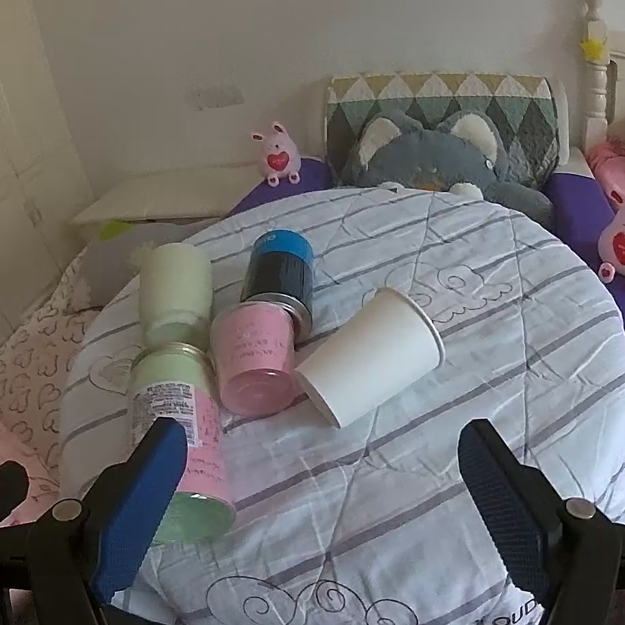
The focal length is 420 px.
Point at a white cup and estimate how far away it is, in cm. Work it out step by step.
Position in the image: (390, 344)
Edge pixels: (309, 397), (426, 314)
Apparent size = sqrt((426 - 309)^2 + (397 - 314)^2) = 143 px
Physical size: about 9.4 cm
Depth = focal length * physical size / apparent size = 420 * 9.4 / 143 = 27.6 cm
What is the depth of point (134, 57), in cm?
140.6
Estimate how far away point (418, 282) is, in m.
0.413
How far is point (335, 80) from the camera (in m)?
1.159
